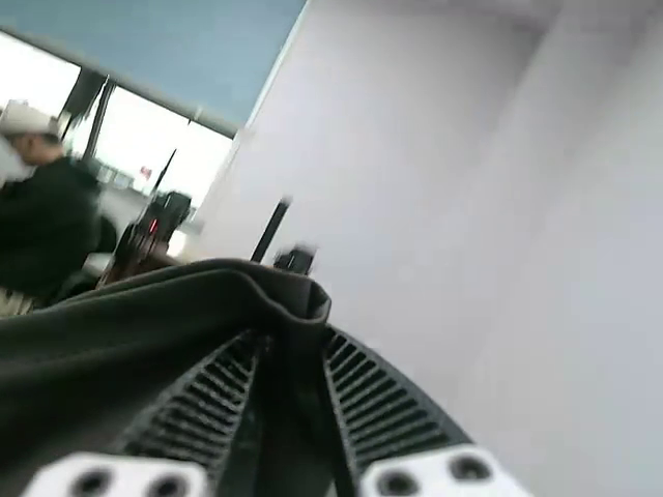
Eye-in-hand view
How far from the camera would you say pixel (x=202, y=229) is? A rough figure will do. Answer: Approx. 7 ft.
